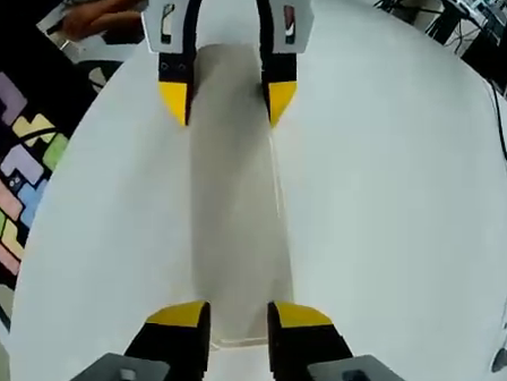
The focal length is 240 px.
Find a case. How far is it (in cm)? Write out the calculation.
Pixel: (232, 196)
Endpoints: (191, 199), (278, 189)
Size in pixels = sqrt((278 - 191)**2 + (199 - 189)**2) = 88 px
Actual size ~ 5.2 cm
Depth = focal length * actual size / size in pixels = 240 * 5.2 / 88 = 14.2 cm
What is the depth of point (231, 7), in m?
0.259
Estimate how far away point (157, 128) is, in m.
0.194
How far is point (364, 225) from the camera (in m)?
0.170
